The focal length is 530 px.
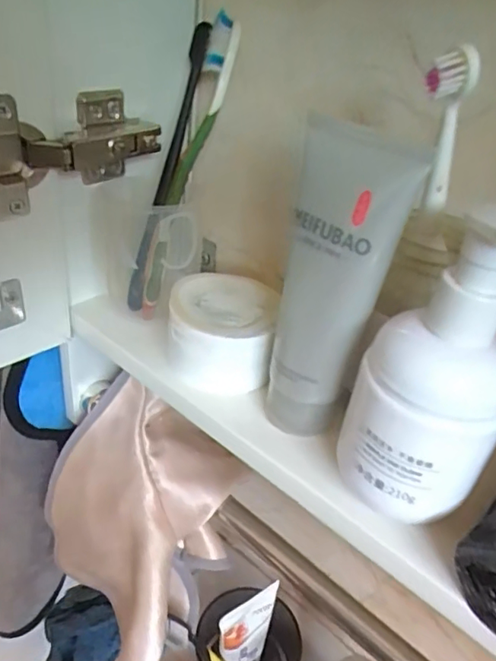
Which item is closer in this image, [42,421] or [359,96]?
[359,96]

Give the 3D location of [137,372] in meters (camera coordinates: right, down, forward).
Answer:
(-0.066, 0.025, 0.316)

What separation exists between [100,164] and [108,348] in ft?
0.360

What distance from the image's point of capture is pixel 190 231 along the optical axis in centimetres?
30.1

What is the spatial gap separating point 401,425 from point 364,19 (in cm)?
20.2

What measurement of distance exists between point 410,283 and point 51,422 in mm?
291

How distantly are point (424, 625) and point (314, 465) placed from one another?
219 millimetres

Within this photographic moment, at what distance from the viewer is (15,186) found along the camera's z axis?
271mm

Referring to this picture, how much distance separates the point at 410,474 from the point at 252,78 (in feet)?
0.758

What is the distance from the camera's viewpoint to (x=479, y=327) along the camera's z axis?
0.629 ft

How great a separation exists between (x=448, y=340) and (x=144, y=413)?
220 millimetres

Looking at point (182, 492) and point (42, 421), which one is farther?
point (42, 421)

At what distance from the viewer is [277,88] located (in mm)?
307

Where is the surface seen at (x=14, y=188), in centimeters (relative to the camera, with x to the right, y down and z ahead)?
(-12.0, -7.3, 27.1)

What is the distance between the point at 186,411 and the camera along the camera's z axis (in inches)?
11.67

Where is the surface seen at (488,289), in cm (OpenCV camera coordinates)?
(8.4, -1.5, 18.5)

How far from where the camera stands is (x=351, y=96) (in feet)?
0.940

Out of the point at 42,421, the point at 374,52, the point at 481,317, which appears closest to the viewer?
the point at 481,317

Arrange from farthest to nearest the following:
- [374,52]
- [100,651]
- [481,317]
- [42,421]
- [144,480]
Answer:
[100,651] > [42,421] > [144,480] > [374,52] > [481,317]

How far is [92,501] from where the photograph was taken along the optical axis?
35.0 cm

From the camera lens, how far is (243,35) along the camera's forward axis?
300 mm

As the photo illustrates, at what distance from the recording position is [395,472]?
21.2cm
